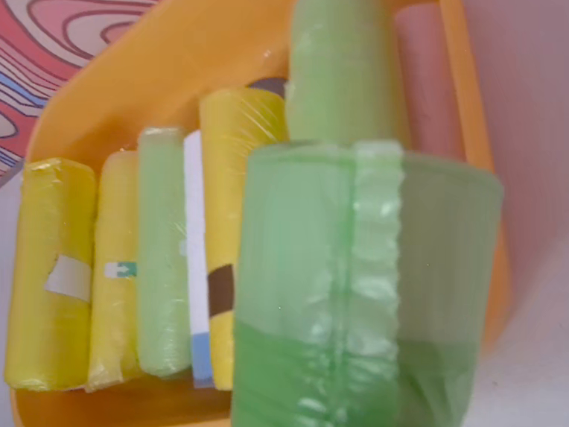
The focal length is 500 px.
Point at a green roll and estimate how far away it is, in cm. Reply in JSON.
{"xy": [346, 106], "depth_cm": 19.8}
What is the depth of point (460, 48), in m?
0.189
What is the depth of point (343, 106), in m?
0.198
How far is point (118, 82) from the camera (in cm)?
37.2
